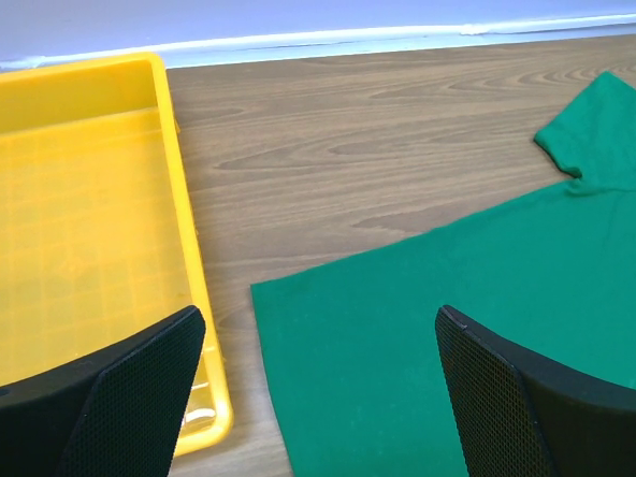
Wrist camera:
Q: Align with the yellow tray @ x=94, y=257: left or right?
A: left
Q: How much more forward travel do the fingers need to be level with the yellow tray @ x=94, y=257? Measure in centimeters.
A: about 17 centimeters
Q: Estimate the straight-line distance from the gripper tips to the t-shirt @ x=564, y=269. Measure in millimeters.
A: about 357 millimeters
